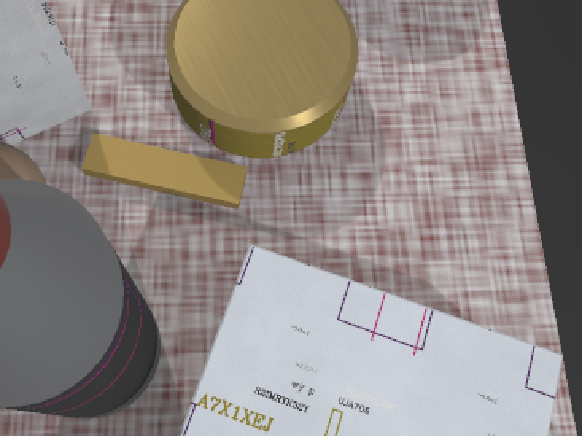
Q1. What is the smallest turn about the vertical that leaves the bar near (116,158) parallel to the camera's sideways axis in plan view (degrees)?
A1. 12°

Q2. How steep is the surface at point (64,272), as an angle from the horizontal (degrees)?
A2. 67°

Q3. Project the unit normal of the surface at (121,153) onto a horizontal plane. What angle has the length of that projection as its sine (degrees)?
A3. 0°

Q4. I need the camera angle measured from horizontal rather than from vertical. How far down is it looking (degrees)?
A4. 71°

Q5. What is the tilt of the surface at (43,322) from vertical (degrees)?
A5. 23°

